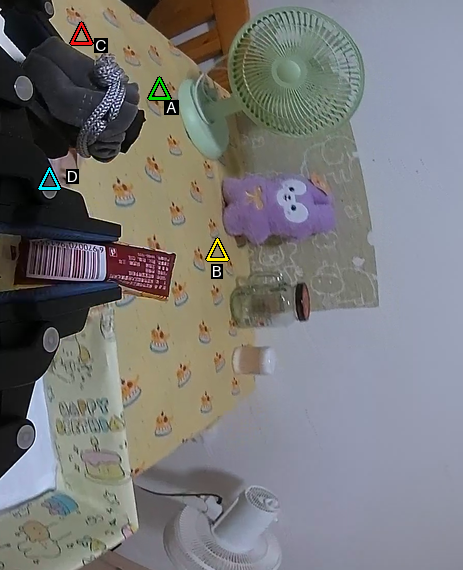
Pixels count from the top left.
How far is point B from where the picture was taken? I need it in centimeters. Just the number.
57.1
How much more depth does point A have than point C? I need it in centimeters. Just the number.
15.9
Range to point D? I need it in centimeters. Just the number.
7.0
